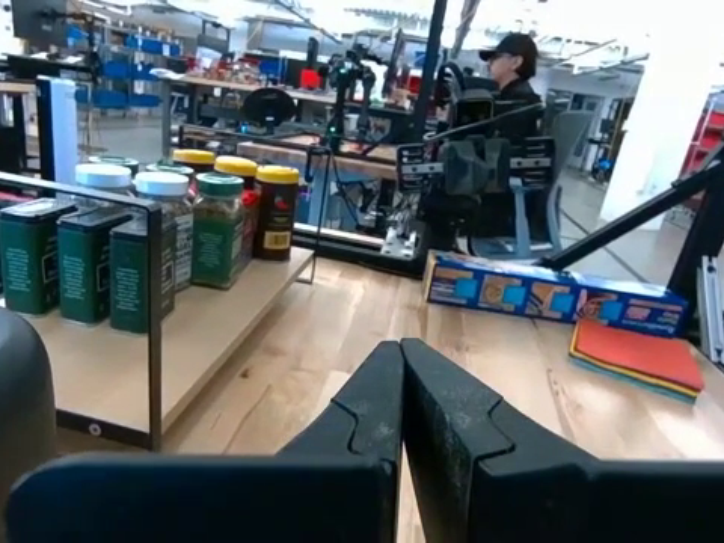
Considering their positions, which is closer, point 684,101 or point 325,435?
point 325,435

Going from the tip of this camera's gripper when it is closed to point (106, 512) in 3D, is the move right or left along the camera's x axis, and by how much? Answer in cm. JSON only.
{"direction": "left", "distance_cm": 2.6}

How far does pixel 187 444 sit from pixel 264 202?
30.4 centimetres

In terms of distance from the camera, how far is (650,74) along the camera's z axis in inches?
151.43

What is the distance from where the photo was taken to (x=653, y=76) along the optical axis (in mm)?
3842

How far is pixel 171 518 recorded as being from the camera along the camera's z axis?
3.5cm

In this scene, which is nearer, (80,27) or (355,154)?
(355,154)

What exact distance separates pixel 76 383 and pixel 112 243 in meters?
0.108

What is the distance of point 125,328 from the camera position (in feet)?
1.268

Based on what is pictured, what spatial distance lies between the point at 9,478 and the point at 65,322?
0.948 ft

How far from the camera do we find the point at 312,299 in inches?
24.69

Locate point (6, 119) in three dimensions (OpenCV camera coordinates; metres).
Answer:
(-2.269, -0.968, 3.041)

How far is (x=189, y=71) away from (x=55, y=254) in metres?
4.052

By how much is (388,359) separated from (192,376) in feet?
0.960

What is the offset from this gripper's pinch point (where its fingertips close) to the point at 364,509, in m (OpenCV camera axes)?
(-0.007, -0.003, -0.075)

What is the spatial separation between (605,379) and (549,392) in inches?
3.55

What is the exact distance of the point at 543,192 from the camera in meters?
0.640

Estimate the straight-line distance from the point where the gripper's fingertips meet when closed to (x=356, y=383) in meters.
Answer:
0.031

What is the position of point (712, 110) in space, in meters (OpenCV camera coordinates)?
(2.917, -1.338, 4.114)

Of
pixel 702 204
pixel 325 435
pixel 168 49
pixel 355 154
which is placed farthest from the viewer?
pixel 168 49

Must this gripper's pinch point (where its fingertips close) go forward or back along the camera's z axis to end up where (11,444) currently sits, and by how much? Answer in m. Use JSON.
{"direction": "forward", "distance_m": 0.020}

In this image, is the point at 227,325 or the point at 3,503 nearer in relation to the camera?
the point at 3,503

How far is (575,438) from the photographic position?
1.401ft

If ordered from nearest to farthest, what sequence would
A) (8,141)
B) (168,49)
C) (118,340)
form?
(118,340)
(8,141)
(168,49)

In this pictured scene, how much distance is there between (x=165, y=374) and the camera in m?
0.342

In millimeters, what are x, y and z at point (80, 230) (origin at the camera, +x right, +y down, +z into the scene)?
(-213, -31, 362)

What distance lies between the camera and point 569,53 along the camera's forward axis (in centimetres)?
398.8
